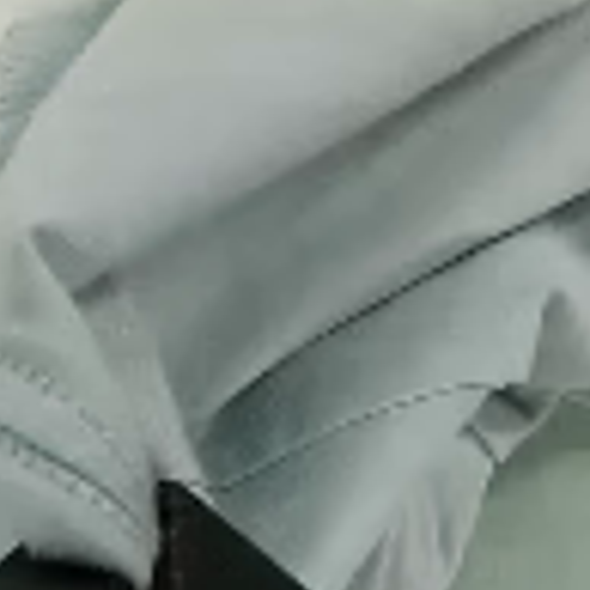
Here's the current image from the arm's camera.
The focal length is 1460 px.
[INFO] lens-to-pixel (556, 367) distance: 29 cm.
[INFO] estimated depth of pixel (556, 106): 28 cm.
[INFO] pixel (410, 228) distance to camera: 27 cm.
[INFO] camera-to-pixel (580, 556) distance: 31 cm.
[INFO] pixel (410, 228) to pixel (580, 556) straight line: 9 cm.
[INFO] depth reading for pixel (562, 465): 31 cm.
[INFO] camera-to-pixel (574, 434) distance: 31 cm.
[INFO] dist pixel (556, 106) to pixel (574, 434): 7 cm.
